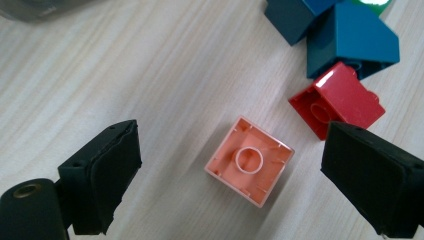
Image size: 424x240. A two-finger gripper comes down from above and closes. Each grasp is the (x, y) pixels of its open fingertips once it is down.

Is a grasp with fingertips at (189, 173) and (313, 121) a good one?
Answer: No

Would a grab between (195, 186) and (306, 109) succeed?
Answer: No

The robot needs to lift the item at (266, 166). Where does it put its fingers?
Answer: [[203, 131], [287, 187]]

